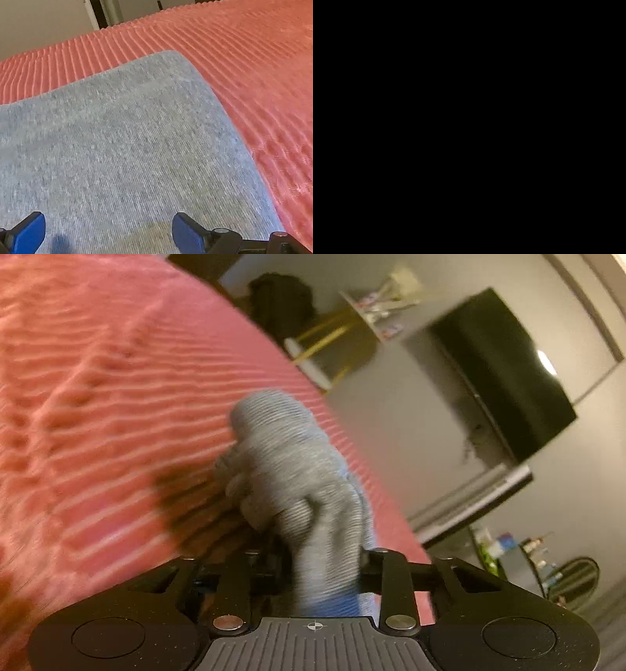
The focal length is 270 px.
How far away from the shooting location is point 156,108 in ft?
0.713

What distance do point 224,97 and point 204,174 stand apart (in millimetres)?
104

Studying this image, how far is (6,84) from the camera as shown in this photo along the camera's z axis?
37.0cm

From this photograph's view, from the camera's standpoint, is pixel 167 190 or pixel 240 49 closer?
pixel 167 190

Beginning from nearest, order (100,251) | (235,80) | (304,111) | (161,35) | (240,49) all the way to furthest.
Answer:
(100,251) → (304,111) → (235,80) → (240,49) → (161,35)

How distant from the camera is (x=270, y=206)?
0.459 feet

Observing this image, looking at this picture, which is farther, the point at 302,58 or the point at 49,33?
the point at 49,33

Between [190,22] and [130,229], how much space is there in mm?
366

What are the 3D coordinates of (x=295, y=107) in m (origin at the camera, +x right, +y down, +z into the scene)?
(0.126, -0.020, 0.221)

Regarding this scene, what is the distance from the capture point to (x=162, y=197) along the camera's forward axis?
16.0 cm

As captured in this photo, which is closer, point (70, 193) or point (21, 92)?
point (70, 193)

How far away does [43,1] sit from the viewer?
5.067 ft

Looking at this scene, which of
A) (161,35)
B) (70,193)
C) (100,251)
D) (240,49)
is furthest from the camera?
(161,35)

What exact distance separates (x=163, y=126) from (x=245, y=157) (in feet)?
0.215

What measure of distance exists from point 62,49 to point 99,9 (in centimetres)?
109.2

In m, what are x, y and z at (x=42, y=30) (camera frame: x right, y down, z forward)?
(-0.743, -0.676, 1.647)

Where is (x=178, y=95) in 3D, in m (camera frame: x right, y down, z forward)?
(0.019, -0.026, 0.223)

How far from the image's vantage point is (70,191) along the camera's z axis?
0.564 feet

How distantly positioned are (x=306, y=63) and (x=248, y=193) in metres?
0.213

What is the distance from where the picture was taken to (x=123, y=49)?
14.86 inches

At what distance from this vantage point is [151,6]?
1257 mm

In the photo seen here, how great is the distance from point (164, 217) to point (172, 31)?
1.067 ft

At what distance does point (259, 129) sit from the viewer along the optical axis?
0.206 meters
